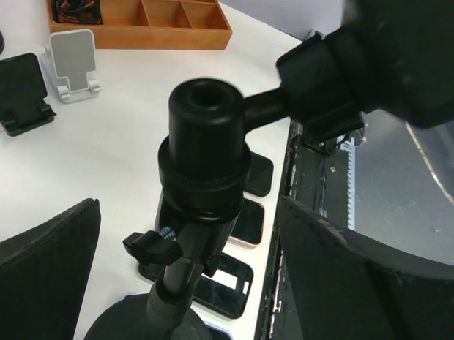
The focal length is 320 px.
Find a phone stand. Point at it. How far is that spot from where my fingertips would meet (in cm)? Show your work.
Where the fingertips would meet: at (187, 205), depth ≈ 14.9 cm
Phone stand: at (67, 58), depth ≈ 46.4 cm
Ahead = object depth − fingertip depth = 46.4 − 14.9 = 31.5 cm
Right of the fingertips ≈ -18.1 cm
Down from the fingertips ≈ -17.6 cm
Total distance = √(ahead² + right² + down²) = √(31.5² + (-18.1)² + (-17.6)²) = 40.4 cm
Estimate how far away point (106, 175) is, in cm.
46.1
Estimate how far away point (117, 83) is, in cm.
55.1
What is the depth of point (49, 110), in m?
0.468
